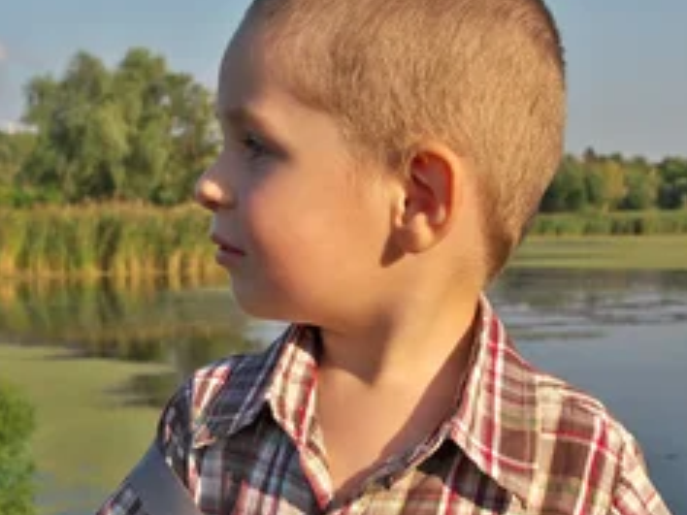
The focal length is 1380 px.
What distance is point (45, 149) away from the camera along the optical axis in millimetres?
28667

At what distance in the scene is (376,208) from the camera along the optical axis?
105cm

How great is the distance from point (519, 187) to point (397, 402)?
0.20 metres

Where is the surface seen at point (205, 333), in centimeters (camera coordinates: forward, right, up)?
(1242, -125, -68)

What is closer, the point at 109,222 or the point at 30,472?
the point at 30,472

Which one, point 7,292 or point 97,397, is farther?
point 7,292

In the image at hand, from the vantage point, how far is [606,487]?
1063 millimetres

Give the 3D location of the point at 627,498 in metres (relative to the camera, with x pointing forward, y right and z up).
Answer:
(1.07, 0.22, -0.19)

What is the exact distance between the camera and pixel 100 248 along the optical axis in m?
17.9

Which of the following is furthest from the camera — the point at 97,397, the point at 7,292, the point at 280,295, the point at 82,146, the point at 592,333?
the point at 82,146

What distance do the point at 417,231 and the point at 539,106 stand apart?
13cm

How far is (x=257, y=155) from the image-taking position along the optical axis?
41.5 inches

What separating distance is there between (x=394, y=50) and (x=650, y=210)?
32729 millimetres

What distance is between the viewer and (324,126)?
1030 millimetres

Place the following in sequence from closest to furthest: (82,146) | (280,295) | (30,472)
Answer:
1. (280,295)
2. (30,472)
3. (82,146)

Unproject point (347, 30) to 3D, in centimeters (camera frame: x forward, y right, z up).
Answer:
(102, 0, 16)

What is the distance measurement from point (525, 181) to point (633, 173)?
34.5 meters

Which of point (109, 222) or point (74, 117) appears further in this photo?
point (74, 117)

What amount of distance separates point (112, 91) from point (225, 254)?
1119 inches

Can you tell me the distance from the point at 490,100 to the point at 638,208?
33.1 metres

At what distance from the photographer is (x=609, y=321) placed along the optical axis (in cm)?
1172

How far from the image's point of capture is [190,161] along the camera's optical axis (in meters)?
28.9

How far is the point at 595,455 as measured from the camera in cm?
107
